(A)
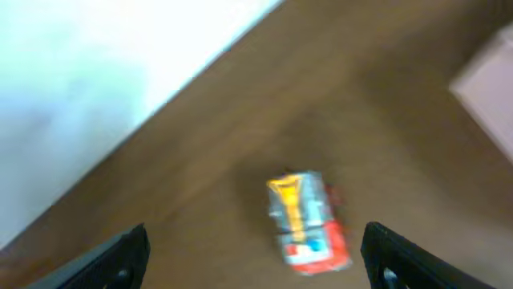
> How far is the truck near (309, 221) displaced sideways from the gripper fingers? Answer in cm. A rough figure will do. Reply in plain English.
Something like 5 cm to the right.
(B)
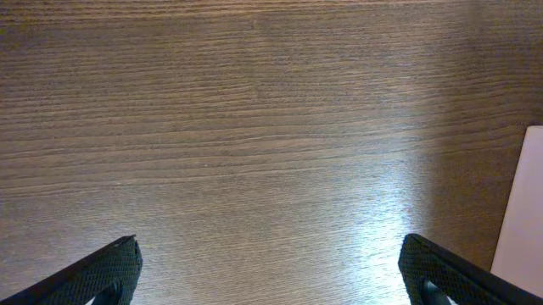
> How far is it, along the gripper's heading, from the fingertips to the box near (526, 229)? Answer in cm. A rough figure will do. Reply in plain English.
Roughly 9 cm.
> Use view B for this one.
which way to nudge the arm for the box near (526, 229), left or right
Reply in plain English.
The box near (526, 229)? right.
